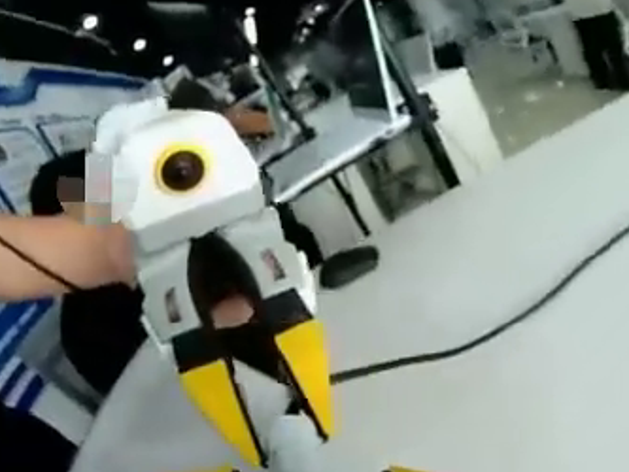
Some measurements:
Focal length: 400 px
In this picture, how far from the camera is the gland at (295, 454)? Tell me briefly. Relative to the camera, the gland at (295, 454) sits at a depth of 0.13 m.
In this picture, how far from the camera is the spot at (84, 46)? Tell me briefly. Relative to the camera, the spot at (84, 46) sits at a depth of 2.79 m.
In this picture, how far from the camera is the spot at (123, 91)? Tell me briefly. Relative to the camera, the spot at (123, 91) sits at a depth of 3.23 m.
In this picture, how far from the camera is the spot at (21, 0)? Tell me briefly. Relative to the camera, the spot at (21, 0) sits at a depth of 1.86 m.
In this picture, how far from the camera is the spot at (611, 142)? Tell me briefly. Relative to the camera, the spot at (611, 142) sits at a depth of 0.53 m.
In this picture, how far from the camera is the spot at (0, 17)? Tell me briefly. Relative to the camera, the spot at (0, 17) sits at a depth of 1.77 m.
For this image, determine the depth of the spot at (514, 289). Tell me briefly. From the viewpoint of this photo, the spot at (514, 289) is 0.39 m away.
